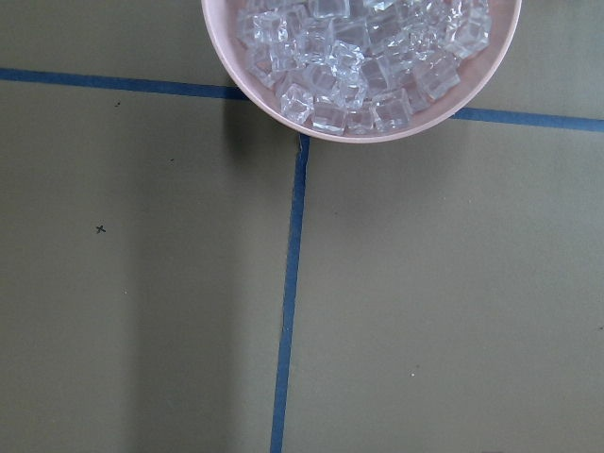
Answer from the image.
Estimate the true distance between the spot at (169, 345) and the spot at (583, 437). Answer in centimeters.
37.3

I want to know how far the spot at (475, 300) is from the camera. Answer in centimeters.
37.8

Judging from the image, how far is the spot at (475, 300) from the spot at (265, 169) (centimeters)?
21.3

